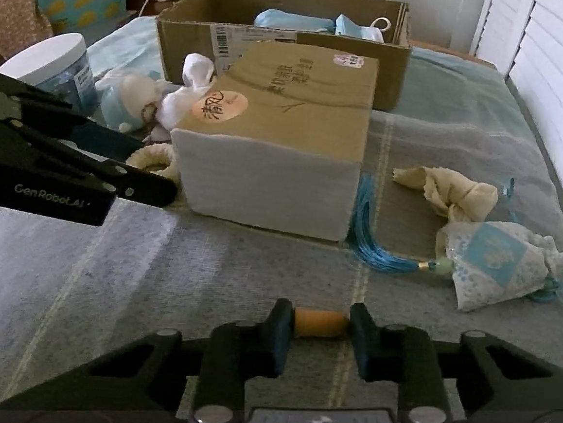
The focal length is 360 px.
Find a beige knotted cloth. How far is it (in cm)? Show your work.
Location: (450, 192)
Opposite edges: (435, 212), (451, 169)
Size in the image = √((451 - 435)² + (212 - 169)²) = 46 px
Physical size ≈ 2.7 cm
Distance = focal length · physical size / size in the image = 360 · 2.7 / 46 = 21.1 cm
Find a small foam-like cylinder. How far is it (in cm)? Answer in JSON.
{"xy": [319, 322], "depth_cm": 15.3}
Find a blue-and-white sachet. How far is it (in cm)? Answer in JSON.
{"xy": [494, 269], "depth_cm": 17.1}
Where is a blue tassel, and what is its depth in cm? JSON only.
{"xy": [376, 257], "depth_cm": 18.9}
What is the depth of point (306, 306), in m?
0.174
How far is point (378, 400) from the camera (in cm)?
14.5
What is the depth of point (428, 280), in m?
0.189
